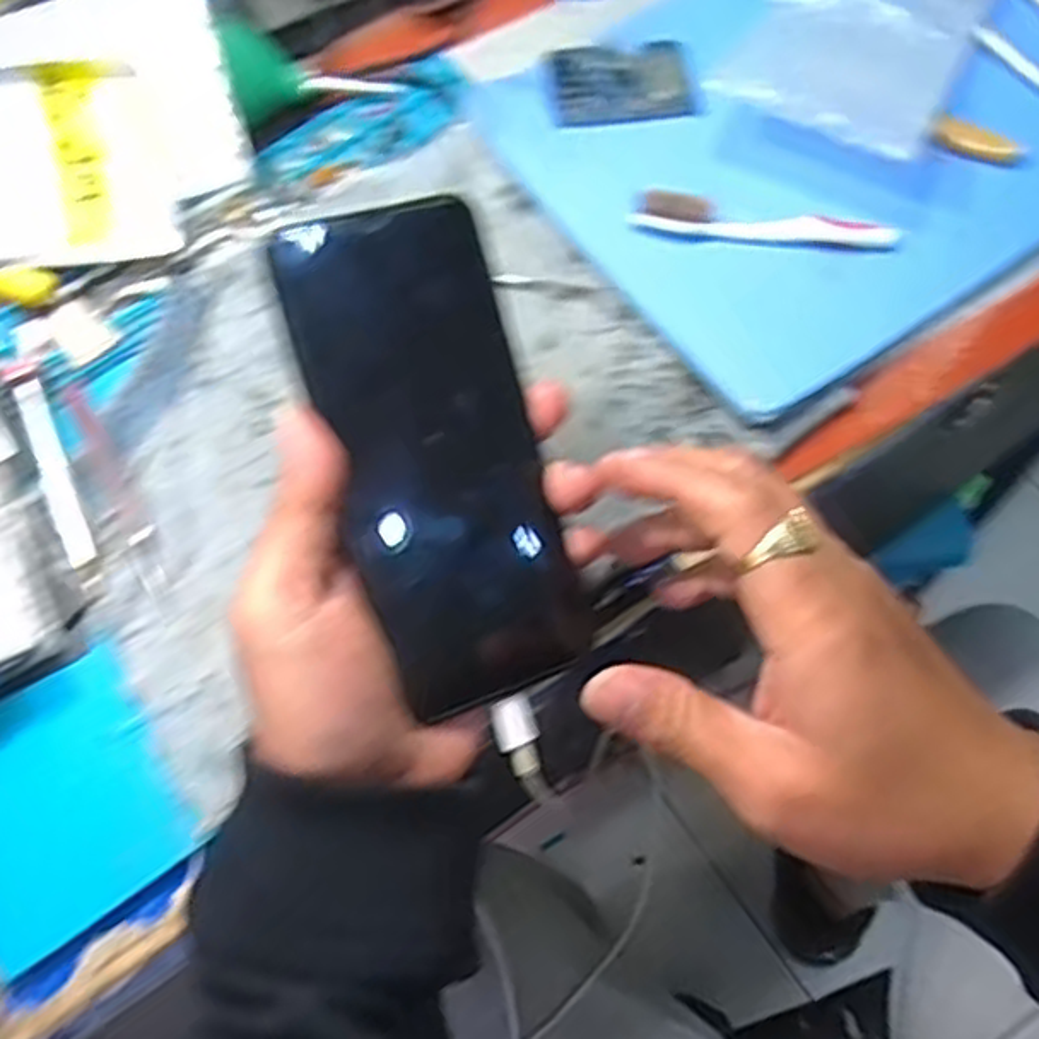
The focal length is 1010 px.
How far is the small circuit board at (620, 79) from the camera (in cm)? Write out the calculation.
Opposite edges: (549, 91), (690, 78)
Physical size across the line of sight ≈ 6.4 cm
Apparent size = sqrt((690 - 549)^2 + (91 - 78)^2) = 142 px
Distance = focal length * physical size / apparent size = 1010 * 6.4 / 142 = 45.5 cm
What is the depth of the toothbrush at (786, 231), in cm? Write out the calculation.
Opposite edges: (637, 208), (891, 248)
Physical size across the line of sight ≈ 10.6 cm
Apparent size = sqrt((891 - 637)^2 + (248 - 208)^2) = 257 px
Distance = focal length * physical size / apparent size = 1010 * 10.6 / 257 = 41.7 cm
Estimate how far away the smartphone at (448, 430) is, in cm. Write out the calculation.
Opposite edges: (352, 212), (501, 700)
Physical size across the line of sight ≈ 16.4 cm
Apparent size = sqrt((501 - 352)^2 + (700 - 212)^2) = 510 px
Distance = focal length * physical size / apparent size = 1010 * 16.4 / 510 = 32.5 cm
